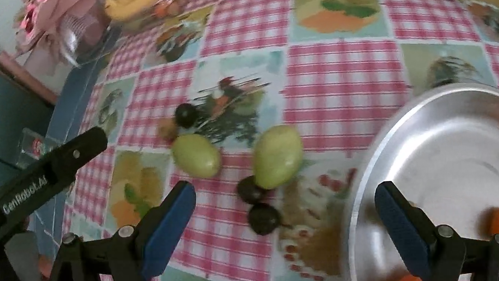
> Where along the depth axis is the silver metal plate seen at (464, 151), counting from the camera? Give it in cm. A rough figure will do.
16 centimeters
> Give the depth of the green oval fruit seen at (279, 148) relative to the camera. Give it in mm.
175 millimeters
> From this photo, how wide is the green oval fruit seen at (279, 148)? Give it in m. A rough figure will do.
0.04 meters
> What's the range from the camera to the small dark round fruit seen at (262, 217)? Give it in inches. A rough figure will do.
7 inches
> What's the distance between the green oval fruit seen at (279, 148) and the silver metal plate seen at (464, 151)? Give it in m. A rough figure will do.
0.17 meters
